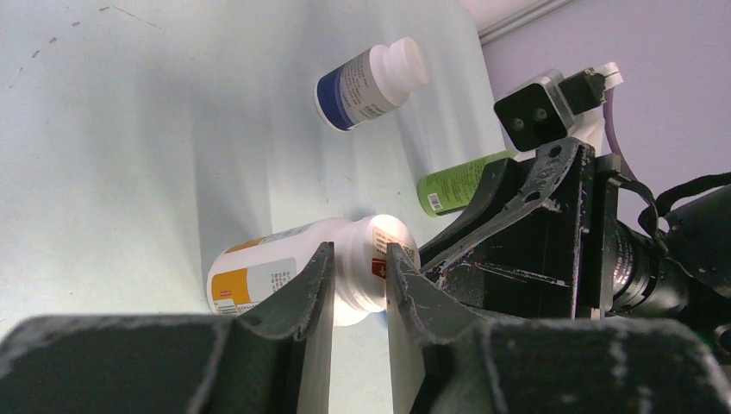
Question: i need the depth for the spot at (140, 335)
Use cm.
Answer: around 3 cm

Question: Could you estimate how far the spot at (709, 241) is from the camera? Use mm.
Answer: around 197 mm

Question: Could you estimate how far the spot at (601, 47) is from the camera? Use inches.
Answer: around 30 in

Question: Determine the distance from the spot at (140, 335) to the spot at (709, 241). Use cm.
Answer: around 26 cm

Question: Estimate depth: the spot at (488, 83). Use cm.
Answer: around 82 cm

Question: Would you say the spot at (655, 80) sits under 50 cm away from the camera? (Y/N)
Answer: N

